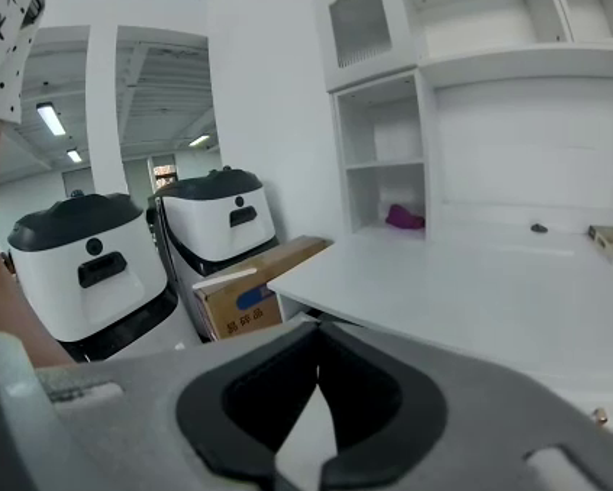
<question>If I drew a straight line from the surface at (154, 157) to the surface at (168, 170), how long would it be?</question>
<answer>approximately 22 inches</answer>
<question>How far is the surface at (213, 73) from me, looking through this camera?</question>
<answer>approximately 55 inches</answer>
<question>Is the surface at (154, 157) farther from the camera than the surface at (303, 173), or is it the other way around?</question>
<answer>the surface at (154, 157)</answer>
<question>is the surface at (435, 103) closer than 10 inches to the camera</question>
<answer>no</answer>
